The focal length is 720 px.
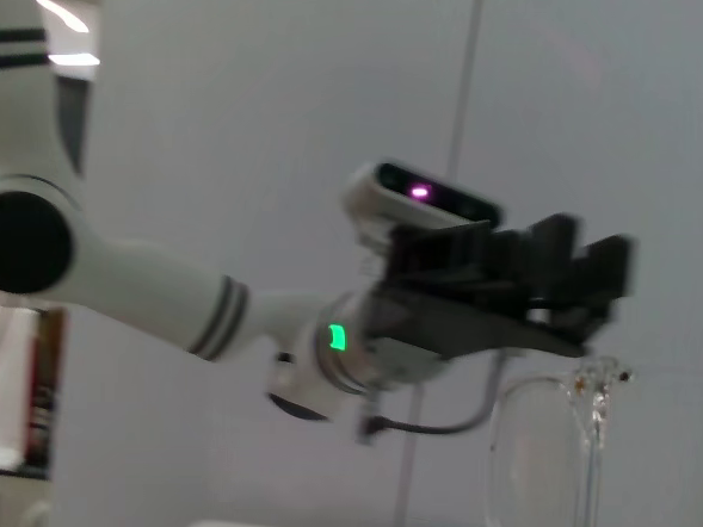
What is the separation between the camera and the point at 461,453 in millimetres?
788

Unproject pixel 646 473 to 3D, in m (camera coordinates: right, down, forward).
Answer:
(0.342, 0.244, 0.838)

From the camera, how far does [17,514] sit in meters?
1.58

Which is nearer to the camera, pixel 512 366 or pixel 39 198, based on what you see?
pixel 39 198

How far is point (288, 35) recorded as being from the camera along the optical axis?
2.379 ft

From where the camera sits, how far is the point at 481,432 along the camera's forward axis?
2.594 ft

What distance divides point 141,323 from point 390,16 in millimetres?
431

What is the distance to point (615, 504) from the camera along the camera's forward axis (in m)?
0.83

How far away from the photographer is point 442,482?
79.0cm

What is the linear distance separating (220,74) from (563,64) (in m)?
0.35

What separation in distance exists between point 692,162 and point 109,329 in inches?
25.33

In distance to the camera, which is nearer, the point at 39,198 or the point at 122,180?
the point at 39,198

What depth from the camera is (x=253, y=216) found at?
2.420ft

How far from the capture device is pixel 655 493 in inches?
33.18

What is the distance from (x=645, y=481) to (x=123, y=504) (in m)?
0.58

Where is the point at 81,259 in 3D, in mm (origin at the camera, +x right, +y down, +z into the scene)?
(-154, -2, 419)

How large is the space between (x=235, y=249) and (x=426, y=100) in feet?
0.82

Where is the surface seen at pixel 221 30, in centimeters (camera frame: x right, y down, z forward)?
(-12.7, -22.9, 71.8)

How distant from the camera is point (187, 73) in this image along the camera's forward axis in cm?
71.8

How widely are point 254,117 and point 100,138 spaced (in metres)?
0.15
